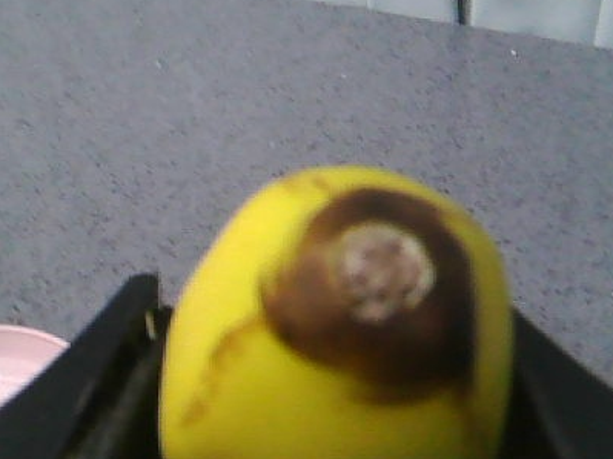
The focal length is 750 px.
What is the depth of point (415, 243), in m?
0.077
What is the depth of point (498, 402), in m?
0.077
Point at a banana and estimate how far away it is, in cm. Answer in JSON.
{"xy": [338, 366], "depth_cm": 7.2}
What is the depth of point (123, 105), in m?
0.608
